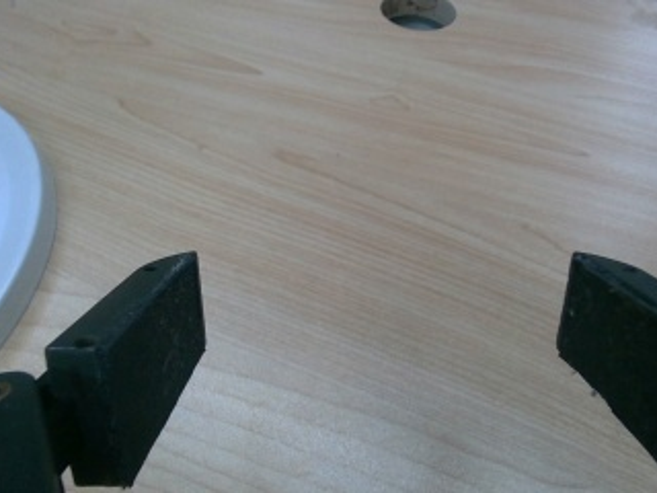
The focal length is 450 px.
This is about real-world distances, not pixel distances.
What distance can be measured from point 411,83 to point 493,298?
134 mm

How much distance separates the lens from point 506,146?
0.707 ft

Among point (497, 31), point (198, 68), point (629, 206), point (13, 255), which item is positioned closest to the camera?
point (13, 255)

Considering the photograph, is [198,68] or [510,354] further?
[198,68]

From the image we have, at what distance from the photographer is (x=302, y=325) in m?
0.162

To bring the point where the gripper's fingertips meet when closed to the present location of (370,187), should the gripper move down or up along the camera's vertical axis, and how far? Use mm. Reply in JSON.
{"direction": "up", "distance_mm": 35}

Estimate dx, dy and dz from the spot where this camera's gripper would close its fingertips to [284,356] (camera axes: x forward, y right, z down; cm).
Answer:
(4.3, -2.8, 3.0)

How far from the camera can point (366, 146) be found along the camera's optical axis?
0.214 metres

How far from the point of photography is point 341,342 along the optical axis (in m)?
0.158

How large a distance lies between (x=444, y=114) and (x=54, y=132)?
192 millimetres

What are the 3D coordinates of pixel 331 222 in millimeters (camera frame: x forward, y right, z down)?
(188, 2, -10)

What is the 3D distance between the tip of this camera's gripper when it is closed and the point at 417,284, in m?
0.064

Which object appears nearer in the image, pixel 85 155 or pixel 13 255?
pixel 13 255

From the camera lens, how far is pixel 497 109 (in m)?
0.231

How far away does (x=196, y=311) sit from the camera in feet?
0.317

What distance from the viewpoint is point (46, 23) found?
0.269m

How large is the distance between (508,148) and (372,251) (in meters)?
0.093

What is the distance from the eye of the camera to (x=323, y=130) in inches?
8.66

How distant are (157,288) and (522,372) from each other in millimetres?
127

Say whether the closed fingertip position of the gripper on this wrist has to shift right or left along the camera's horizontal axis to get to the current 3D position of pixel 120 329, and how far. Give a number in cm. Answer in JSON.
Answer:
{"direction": "left", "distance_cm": 4.5}

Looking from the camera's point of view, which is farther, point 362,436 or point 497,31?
point 497,31

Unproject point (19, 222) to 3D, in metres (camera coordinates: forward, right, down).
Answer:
(0.174, -0.118, -0.009)

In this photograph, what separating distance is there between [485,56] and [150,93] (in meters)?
0.189

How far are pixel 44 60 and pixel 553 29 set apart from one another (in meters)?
0.302

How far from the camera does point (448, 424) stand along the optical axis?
143 mm

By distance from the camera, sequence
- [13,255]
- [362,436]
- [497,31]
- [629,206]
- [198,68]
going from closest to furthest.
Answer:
[362,436], [13,255], [629,206], [198,68], [497,31]

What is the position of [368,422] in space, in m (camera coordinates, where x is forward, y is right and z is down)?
(0.143, 0.013, 0.057)
